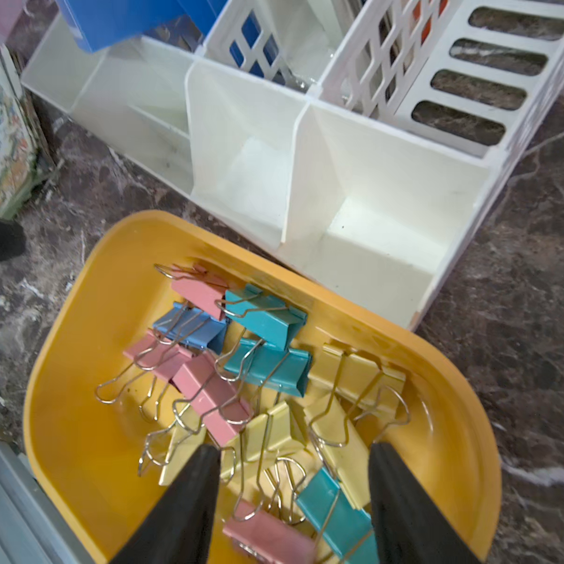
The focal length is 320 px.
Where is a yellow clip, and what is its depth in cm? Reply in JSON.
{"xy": [347, 459], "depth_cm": 17.2}
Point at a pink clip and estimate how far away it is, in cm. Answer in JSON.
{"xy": [262, 535], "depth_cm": 17.7}
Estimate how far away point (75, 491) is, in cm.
18.0
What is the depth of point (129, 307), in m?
0.23
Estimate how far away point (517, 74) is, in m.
0.20
